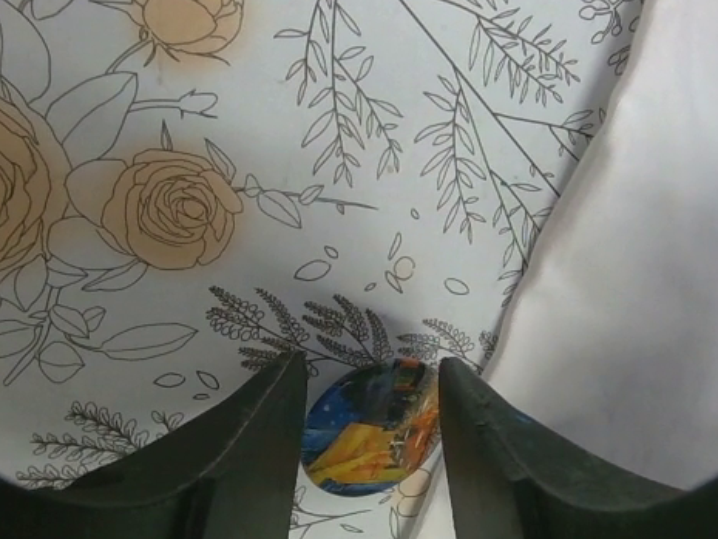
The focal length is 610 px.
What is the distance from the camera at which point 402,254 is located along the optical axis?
0.496 ft

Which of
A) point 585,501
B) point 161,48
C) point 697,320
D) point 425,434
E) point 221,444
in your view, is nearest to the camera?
point 585,501

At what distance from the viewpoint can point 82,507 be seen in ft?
0.13

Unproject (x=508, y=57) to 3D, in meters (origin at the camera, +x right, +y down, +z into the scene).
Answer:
(0.036, -0.050, 0.144)

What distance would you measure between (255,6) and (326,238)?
0.05 meters

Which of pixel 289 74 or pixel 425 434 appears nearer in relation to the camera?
pixel 289 74

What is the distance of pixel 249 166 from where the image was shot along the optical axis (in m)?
0.13

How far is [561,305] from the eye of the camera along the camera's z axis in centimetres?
17.1

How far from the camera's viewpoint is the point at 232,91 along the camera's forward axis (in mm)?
127

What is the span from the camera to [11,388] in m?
0.13

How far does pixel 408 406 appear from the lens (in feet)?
0.52

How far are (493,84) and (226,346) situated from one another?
0.292 ft

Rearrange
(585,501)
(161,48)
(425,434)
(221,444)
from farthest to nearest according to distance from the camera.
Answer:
(425,434), (161,48), (221,444), (585,501)

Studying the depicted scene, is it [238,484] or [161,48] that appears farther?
[161,48]

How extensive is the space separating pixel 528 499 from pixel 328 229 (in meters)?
0.09

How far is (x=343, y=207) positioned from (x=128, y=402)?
6.7 cm

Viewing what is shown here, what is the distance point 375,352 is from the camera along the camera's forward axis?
0.517ft

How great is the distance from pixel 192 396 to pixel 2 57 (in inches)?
3.16

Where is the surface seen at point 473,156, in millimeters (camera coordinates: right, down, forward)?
(28, -28, 149)

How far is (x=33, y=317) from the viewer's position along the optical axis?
128 millimetres

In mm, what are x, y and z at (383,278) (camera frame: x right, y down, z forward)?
(6, 2, 152)

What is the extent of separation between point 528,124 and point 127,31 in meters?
0.09

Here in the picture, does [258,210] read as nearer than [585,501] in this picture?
No
